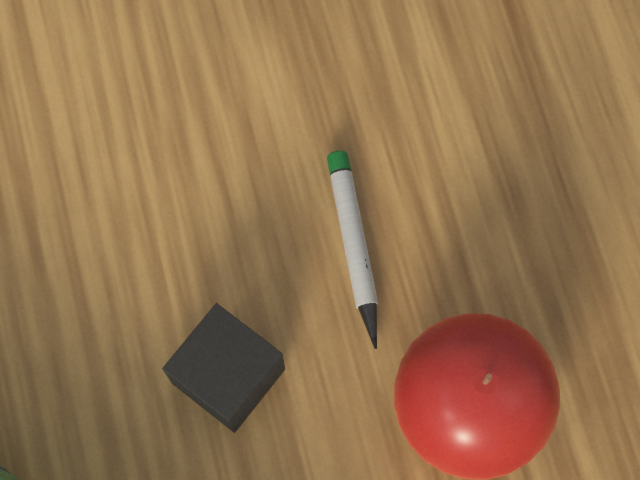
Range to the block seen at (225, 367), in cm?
Maybe 51.4 cm.
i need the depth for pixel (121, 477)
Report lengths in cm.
Approximately 53.7 cm.
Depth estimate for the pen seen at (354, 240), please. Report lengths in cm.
About 55.8 cm.
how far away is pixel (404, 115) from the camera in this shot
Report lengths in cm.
I'd estimate 58.7 cm.
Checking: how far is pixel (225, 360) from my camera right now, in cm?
Pixel (225, 360) sits about 51.5 cm away.
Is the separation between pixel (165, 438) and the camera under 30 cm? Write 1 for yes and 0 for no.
0
